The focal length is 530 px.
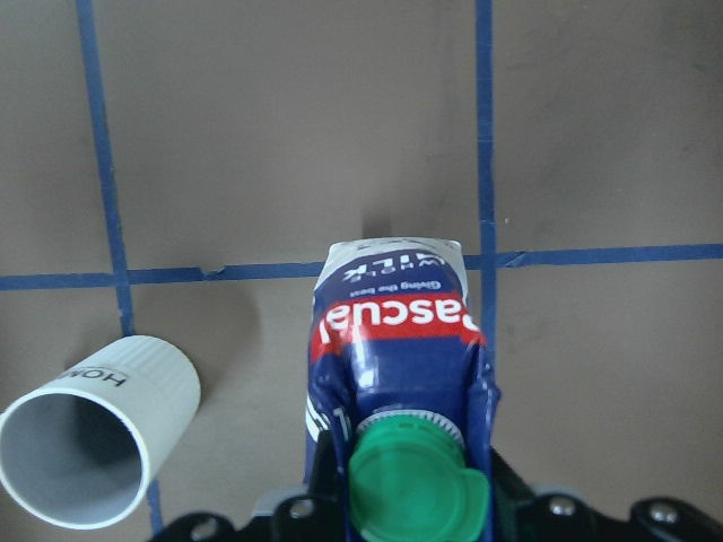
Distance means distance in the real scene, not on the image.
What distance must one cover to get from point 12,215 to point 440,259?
30.5 centimetres

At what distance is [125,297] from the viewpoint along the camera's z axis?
1.161 feet

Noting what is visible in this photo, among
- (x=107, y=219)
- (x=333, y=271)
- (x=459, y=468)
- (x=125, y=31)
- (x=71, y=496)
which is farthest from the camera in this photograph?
(x=107, y=219)

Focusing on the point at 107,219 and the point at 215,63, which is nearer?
the point at 215,63

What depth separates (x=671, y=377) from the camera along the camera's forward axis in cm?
35.3

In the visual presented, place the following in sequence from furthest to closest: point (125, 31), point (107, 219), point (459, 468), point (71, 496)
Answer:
point (107, 219)
point (125, 31)
point (71, 496)
point (459, 468)

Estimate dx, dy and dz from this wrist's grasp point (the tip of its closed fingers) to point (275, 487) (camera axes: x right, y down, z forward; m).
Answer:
(-0.076, 0.099, 0.219)

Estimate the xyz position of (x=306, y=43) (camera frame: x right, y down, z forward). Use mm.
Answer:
(-35, -138, 318)

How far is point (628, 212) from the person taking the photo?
332mm

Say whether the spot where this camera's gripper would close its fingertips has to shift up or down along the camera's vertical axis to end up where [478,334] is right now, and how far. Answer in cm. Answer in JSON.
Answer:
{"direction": "up", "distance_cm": 4.0}

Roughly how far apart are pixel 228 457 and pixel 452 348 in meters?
0.287

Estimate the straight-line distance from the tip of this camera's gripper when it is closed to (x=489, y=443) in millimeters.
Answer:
35

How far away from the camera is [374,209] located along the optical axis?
0.336 meters

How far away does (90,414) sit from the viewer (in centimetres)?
35.0

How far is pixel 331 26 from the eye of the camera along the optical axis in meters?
0.315

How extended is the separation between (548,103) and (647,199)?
88 millimetres

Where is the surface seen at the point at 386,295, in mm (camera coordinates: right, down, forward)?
(7, 7, 156)

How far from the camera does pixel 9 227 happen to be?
34.7cm

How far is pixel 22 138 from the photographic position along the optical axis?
0.334 meters

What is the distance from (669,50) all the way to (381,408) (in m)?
0.300

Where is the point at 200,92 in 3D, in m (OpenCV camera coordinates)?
(-0.101, -0.111, 0.325)

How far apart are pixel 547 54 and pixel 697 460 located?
0.964ft

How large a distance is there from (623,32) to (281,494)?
0.322 m

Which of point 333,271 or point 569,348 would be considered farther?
point 569,348

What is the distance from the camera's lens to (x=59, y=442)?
31.5cm

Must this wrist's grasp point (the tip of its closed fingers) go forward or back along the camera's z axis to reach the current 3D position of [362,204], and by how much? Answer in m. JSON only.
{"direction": "forward", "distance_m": 0.176}
